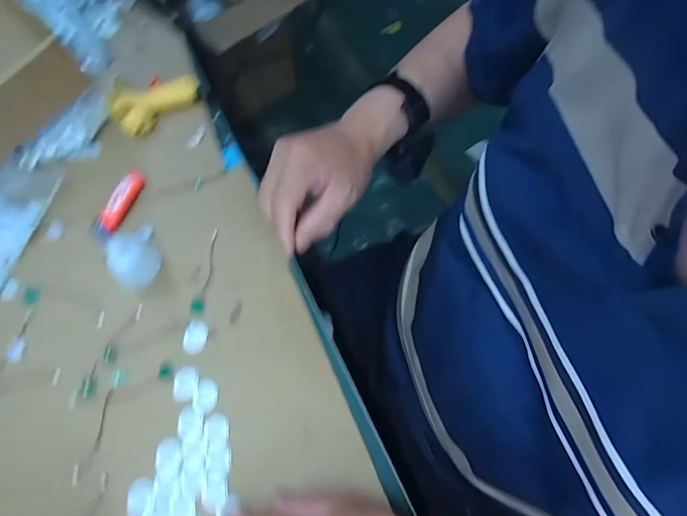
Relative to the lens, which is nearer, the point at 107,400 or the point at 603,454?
the point at 603,454

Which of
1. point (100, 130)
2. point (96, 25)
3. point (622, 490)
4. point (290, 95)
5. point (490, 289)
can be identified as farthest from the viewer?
point (290, 95)

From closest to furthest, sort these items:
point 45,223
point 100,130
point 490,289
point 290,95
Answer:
point 490,289 → point 45,223 → point 100,130 → point 290,95

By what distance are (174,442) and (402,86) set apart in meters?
0.404

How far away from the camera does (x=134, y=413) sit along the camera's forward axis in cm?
37.8

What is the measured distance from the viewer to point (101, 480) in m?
0.356

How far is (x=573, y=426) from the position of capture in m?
0.272

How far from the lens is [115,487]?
355 millimetres

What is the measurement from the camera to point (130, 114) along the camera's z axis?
0.479 metres

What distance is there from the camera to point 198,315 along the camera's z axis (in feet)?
1.366

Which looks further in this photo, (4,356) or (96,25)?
(96,25)

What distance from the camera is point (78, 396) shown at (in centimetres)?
37.7

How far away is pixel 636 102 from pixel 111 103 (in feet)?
1.689

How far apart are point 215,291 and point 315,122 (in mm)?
1362

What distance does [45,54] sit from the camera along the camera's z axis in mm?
397

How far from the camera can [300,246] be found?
1.124 ft

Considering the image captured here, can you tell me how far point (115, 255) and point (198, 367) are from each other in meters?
0.133

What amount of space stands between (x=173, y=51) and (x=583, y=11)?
1.694 ft

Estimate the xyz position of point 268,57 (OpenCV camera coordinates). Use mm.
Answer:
(-273, -727, 1428)

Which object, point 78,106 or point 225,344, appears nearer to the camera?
point 225,344

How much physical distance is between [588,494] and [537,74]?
0.324m

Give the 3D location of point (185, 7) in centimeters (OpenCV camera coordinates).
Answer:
(-50.0, -79.3, 125.1)

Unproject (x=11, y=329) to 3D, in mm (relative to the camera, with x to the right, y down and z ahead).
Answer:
(-335, 73, 398)
